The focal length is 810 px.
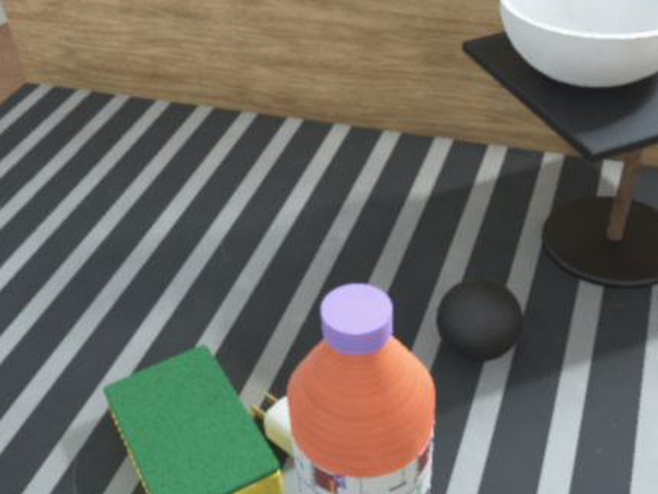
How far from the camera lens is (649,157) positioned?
28.73 inches

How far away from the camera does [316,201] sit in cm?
70.5

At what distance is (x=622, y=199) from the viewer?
0.61 metres

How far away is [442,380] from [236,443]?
6.00 inches

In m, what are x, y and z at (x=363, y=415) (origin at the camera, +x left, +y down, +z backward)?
(-0.015, 0.073, -0.349)

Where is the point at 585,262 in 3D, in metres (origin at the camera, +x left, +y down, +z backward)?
(-0.192, 0.012, -0.616)

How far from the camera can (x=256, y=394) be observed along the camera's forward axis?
544 millimetres

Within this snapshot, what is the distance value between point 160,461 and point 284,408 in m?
0.08

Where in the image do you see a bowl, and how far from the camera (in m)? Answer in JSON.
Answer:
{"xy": [604, 8], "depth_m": 0.554}

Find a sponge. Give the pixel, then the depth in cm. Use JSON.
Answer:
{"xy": [193, 444], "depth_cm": 47.6}

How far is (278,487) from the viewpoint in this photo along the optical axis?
1.554ft

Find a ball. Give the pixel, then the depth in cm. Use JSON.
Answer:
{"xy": [479, 319], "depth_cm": 52.0}

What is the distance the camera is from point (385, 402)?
0.35 metres

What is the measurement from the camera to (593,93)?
19.96 inches

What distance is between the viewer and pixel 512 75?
0.53 meters

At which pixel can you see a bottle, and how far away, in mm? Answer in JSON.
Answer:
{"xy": [362, 444], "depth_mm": 351}
